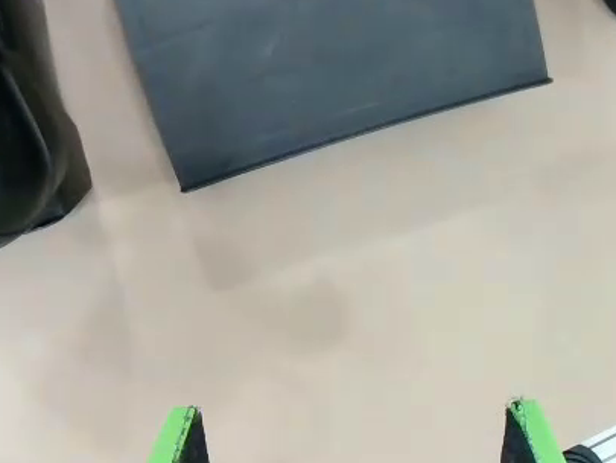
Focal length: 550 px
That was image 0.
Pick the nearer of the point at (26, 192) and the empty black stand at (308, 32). the point at (26, 192)
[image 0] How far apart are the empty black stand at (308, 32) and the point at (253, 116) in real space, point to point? 5.0 centimetres
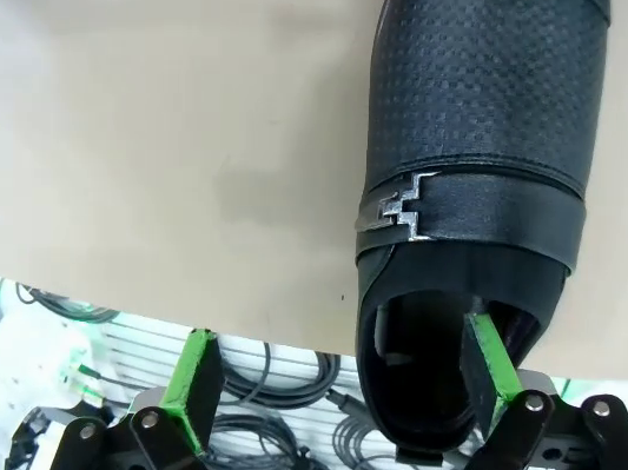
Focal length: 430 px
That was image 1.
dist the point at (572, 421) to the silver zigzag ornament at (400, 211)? 8.4 centimetres
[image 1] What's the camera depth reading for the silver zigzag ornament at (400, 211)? 13.8 centimetres
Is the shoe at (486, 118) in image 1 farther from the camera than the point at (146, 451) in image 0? no
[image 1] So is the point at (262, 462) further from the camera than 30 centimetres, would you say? yes
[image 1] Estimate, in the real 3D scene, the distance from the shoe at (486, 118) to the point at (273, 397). 48.7 centimetres
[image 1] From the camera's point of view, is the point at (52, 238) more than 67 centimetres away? no
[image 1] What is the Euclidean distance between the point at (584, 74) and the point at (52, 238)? 34.0 centimetres
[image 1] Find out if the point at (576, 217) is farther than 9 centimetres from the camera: yes
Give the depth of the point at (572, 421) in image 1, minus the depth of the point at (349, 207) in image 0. -26.3 centimetres
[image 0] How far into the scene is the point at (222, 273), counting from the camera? 34.5 centimetres
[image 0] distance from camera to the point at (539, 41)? 27.6 centimetres
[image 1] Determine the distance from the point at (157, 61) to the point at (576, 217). 20.4 centimetres
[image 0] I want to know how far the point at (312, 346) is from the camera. 35.3 centimetres
